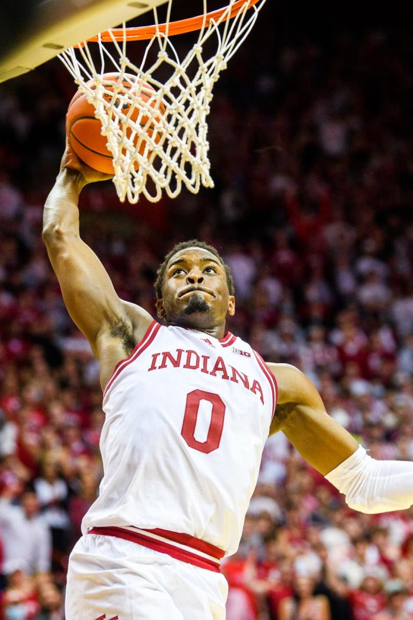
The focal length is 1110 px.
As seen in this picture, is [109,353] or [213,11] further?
[213,11]

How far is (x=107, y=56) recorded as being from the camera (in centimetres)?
468

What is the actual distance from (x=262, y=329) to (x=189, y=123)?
9755 mm

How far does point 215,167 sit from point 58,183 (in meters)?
13.4

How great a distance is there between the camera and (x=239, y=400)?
388 cm

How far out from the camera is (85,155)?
4355 millimetres

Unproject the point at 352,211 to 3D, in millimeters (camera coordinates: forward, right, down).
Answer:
(17163, 2247, -1516)

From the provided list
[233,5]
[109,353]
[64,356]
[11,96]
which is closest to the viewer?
[109,353]

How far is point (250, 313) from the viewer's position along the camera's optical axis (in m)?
14.6

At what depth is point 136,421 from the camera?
3.68 meters

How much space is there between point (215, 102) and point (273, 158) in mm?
1495

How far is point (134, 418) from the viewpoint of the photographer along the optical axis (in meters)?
3.69

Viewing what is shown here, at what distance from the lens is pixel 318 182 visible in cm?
1749

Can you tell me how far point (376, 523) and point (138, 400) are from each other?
774cm

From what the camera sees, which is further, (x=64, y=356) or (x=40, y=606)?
(x=64, y=356)

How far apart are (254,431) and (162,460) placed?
43cm

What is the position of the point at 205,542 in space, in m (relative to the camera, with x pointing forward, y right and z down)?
(3.64, 0.00, 0.76)

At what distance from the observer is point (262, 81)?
63.3ft

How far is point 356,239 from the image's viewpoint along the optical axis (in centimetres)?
1659

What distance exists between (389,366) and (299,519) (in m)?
3.81

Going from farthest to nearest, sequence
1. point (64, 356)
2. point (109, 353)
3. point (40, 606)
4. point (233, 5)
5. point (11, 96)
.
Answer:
1. point (11, 96)
2. point (64, 356)
3. point (40, 606)
4. point (233, 5)
5. point (109, 353)

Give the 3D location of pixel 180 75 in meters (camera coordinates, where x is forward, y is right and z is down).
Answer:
(4.35, -0.10, -0.91)
